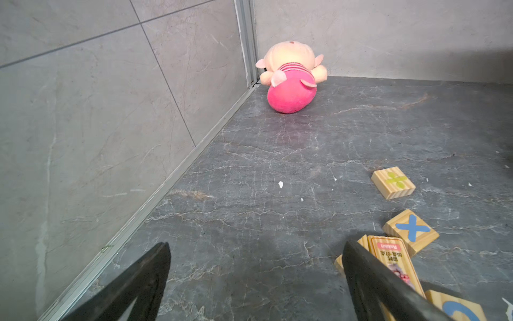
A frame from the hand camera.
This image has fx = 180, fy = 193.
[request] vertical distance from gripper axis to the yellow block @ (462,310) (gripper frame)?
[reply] 2.5 in down.
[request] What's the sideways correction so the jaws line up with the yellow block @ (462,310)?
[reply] 5.8 in to the right.
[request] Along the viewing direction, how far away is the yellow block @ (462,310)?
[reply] 5.1 in.
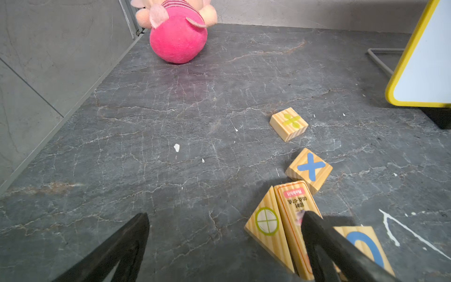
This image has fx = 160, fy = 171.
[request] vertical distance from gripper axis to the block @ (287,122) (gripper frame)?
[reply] 0.7 in up.
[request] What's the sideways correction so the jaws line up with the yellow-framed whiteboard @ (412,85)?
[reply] 8.4 in to the right.
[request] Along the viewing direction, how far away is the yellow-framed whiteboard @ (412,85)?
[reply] 7.1 in.
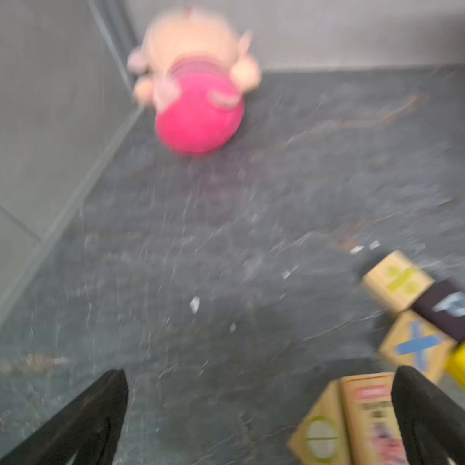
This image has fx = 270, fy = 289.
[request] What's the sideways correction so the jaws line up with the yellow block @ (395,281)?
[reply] 3.6 in to the right.
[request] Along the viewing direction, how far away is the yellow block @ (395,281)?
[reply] 7.3 in.
